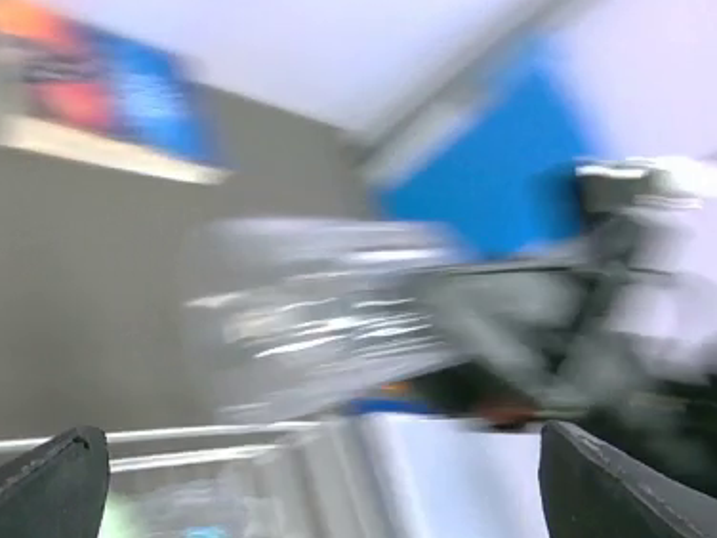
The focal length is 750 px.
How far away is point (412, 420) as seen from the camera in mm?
820

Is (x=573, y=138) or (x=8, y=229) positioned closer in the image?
(x=8, y=229)

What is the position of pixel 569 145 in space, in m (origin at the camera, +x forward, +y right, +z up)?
(0.845, 0.229, 0.132)

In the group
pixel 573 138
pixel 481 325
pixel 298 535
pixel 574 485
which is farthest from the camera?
pixel 573 138

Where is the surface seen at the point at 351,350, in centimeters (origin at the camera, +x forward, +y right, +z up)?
(28.1, -0.3, -3.1)

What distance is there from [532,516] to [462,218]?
36.4 centimetres

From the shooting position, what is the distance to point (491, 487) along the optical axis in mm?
868

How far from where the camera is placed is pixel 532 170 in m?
0.871

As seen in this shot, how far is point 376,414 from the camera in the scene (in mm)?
766

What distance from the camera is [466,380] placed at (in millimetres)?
334

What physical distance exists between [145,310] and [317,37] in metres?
0.407

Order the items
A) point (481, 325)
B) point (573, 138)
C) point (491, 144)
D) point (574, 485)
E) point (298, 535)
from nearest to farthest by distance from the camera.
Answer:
point (574, 485)
point (481, 325)
point (298, 535)
point (573, 138)
point (491, 144)

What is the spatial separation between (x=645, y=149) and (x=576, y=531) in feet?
2.493

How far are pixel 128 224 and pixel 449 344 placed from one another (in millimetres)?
454

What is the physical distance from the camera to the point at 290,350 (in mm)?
274

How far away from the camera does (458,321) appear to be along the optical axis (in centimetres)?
29.4

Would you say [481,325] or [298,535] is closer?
[481,325]

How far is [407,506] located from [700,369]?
0.449 meters

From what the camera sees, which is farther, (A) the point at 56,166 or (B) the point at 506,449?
(B) the point at 506,449

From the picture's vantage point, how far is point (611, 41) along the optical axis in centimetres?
85.2

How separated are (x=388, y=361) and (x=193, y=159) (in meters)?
0.512

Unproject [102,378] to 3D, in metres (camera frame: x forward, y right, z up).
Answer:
(0.567, -0.201, -0.086)

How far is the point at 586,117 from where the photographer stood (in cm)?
86.2
